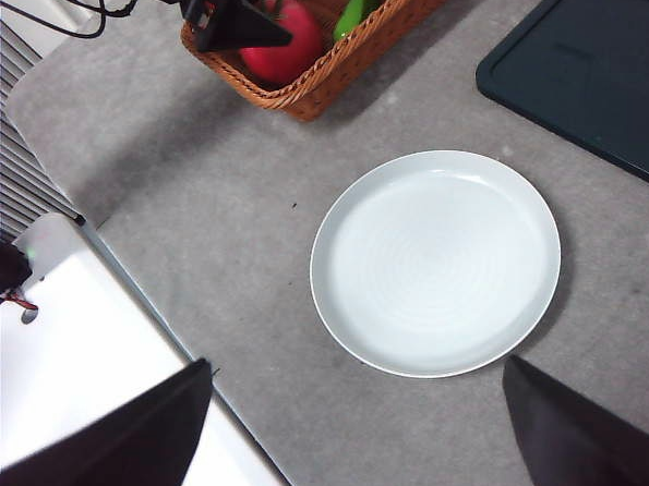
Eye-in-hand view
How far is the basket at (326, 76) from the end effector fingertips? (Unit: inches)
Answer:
It's 14.0 in.
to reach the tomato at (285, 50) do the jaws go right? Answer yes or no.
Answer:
No.
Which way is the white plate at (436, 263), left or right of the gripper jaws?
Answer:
From what I can see, right.
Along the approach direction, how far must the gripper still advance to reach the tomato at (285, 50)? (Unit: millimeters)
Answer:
383 mm or so.
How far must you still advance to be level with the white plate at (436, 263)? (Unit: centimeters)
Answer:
24.5 cm in the pointing direction.
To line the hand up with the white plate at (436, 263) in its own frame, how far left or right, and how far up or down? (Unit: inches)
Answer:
You'd move 2.4 in to the right and 2.8 in down.
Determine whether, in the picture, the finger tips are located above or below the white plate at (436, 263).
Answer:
In the picture, the finger tips are below the white plate at (436, 263).
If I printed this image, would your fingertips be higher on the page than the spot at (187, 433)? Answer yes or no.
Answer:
Yes.
